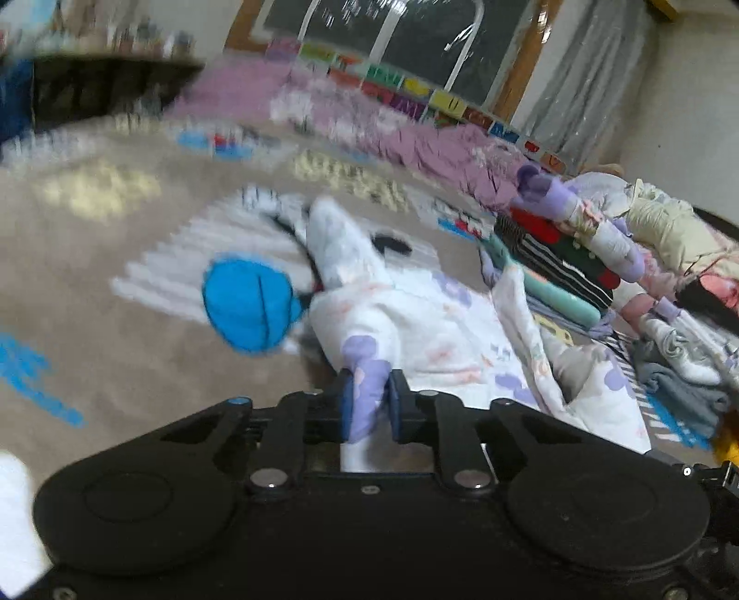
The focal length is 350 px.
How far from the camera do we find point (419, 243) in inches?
21.33

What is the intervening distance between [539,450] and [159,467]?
0.268ft

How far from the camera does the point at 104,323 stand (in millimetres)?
172

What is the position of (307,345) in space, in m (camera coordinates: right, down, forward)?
(-0.045, 0.035, 0.242)

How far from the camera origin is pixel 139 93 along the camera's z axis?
1238 mm

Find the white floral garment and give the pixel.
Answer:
[415, 333]

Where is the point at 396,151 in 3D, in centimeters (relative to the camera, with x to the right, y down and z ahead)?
(10.2, -59.1, 130.6)

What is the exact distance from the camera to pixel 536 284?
490mm

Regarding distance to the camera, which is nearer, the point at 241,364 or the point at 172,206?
the point at 241,364

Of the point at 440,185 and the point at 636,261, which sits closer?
the point at 636,261

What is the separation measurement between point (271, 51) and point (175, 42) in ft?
1.64

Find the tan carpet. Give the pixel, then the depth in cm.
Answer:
(115, 323), 17.7 cm

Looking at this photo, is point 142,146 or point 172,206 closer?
point 172,206

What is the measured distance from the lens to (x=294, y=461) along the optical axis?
0.07 meters

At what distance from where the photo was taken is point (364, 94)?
149.2 centimetres

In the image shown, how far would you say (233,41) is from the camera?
52.02 inches

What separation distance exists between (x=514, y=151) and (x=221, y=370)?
167.8 cm

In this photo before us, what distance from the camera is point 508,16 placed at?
130.2 centimetres

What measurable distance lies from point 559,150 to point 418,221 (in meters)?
1.53
